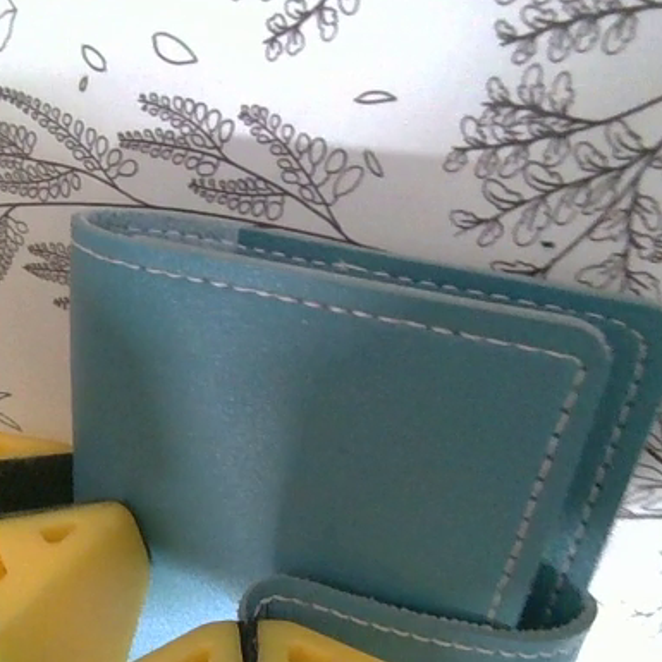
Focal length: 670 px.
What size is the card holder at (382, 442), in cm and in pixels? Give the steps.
Physical size ≈ 7.3 cm
Edges: (72, 346), (611, 524)
Size in the image = sqrt((611 - 72)^2 + (524 - 346)^2) = 568 px
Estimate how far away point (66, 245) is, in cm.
11.3
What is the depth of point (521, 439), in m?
0.071
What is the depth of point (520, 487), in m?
0.073
